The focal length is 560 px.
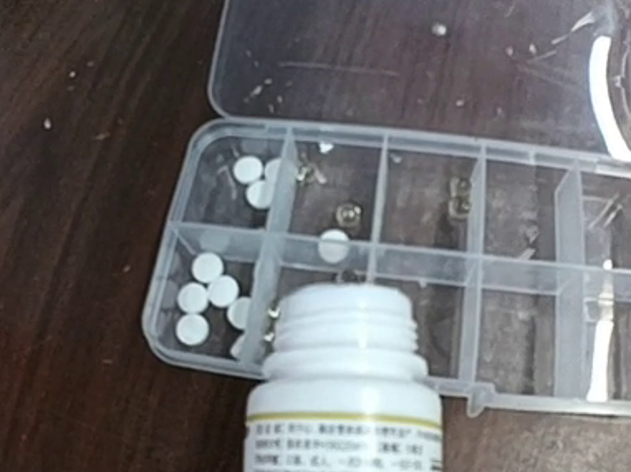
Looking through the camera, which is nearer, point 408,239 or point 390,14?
point 408,239

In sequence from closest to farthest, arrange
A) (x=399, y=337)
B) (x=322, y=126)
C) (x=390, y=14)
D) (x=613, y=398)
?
(x=399, y=337)
(x=613, y=398)
(x=322, y=126)
(x=390, y=14)

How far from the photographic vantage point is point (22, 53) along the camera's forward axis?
0.194 metres

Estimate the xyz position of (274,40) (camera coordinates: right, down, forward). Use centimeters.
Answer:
(-1.4, -6.6, 18.0)

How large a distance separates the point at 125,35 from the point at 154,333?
12.0 centimetres

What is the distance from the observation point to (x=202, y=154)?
0.148m

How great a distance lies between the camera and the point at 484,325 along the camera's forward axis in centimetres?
13.1

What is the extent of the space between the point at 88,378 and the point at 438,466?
10.0 cm

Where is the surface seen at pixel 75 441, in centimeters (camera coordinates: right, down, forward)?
(-6.5, 5.5, 13.4)

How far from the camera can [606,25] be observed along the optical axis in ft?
0.529

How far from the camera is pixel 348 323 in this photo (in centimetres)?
8.7

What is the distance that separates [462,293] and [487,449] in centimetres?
3.9

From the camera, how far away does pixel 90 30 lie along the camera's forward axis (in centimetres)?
19.4

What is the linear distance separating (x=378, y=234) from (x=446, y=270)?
0.066 feet

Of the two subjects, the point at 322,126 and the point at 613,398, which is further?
the point at 322,126

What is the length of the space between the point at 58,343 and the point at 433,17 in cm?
15.7

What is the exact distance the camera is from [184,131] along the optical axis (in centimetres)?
16.9

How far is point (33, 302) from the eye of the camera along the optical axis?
151 mm

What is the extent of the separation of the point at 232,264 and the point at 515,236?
2.96 inches

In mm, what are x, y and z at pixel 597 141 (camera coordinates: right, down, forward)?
(84, -28, 151)

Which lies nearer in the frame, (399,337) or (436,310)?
(399,337)

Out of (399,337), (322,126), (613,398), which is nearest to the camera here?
(399,337)

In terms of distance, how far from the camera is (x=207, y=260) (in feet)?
0.479
